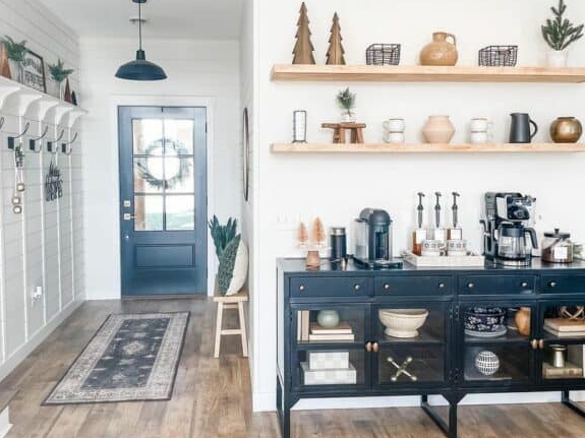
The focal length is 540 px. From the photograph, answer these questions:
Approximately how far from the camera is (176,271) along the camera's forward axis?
596 centimetres

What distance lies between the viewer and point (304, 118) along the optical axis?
9.83 ft

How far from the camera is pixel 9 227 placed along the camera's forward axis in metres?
3.76

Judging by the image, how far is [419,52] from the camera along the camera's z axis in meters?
3.21

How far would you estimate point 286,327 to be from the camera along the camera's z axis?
281cm

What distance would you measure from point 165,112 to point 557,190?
3.99m

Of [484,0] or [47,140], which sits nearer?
[484,0]

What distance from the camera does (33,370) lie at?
3.78m

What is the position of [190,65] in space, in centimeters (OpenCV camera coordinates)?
(-111, -167, 580)

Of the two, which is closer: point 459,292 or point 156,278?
point 459,292

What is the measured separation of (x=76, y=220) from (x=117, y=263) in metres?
0.67

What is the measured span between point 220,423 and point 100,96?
3.95 m

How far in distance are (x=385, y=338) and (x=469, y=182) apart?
3.68 ft

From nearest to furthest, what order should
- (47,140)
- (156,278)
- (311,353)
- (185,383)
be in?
(311,353)
(185,383)
(47,140)
(156,278)

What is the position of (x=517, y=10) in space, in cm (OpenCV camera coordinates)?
(135, -125, 328)

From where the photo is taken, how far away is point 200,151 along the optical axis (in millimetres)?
5907

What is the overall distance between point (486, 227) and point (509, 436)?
115 centimetres

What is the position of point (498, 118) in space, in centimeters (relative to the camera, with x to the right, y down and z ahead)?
(124, -61, 330)

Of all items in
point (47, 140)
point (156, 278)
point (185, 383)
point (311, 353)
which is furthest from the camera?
point (156, 278)

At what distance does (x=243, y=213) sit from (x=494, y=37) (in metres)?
2.45

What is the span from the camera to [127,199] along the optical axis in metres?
5.81

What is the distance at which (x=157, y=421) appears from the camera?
3.07 m
